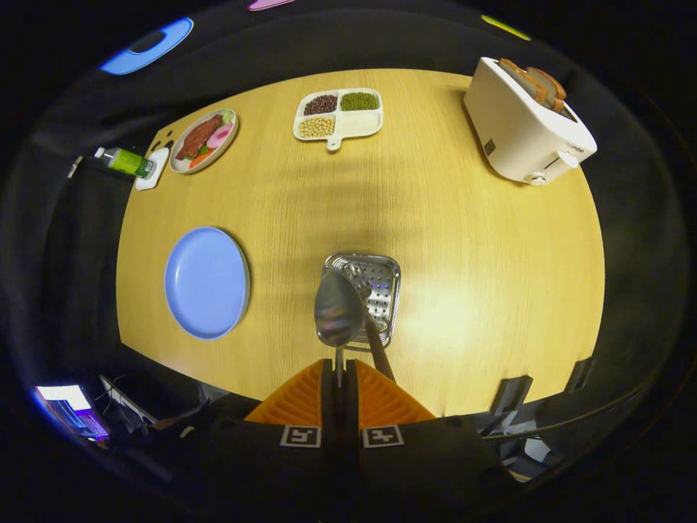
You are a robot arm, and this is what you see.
distance from camera to the point at (259, 129)? Give it in cm. Number only.
39.7
Is it the case that the point at (274, 107) is closer to the camera than the perforated metal cutlery holder seen at (380, 280)? True or false?
False
The blue plate seen at (207, 282) to the perforated metal cutlery holder seen at (380, 280), how far? Give it in cm. Number only.
29.7
Say the depth of the point at (400, 340). Give it in cm. Number only.
30.0
Which is closer to where the photo was taken from, the point at (202, 256) or the point at (516, 218)?
point at (516, 218)
Where along the depth axis is the blue plate seen at (207, 282), counting from the camera? Give it in cm. Number only.
36.5
Camera distance of the point at (191, 362)? Give it in cm. Number only.
36.9
please estimate depth for the point at (209, 341)
Give it in cm. Number only.
36.1
